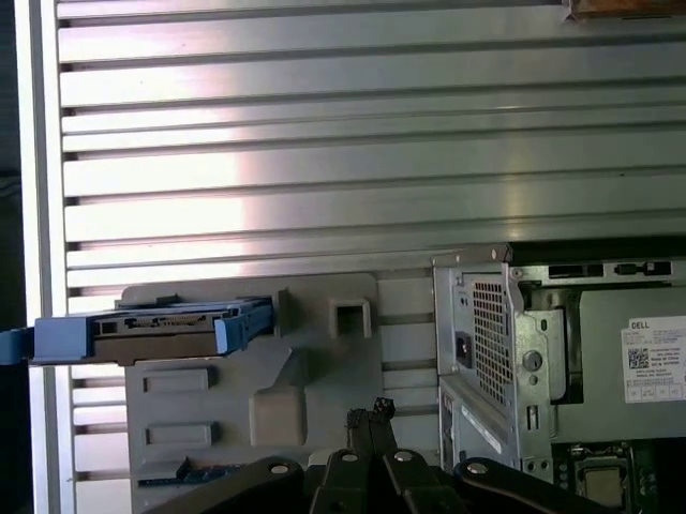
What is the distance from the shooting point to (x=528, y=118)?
0.38 metres

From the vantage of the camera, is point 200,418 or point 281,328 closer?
point 281,328

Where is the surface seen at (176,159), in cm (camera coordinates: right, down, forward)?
(-14.6, -9.0, 37.0)

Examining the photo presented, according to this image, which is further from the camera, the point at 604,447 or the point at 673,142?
the point at 673,142

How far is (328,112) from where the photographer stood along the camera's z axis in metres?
0.37

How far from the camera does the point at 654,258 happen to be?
203mm

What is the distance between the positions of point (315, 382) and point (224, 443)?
0.09 m

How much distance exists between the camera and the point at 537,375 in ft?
0.65

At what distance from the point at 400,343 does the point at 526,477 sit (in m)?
0.27

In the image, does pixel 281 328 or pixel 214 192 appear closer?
pixel 281 328

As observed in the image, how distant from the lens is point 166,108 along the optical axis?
37.1cm

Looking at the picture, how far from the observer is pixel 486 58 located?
1.229ft

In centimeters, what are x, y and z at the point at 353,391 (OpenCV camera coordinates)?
(0.9, 11.0, 36.1)

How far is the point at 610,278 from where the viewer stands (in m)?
0.20

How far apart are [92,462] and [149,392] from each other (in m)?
0.08

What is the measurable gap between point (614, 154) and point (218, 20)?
0.37 m

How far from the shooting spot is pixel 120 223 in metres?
0.37
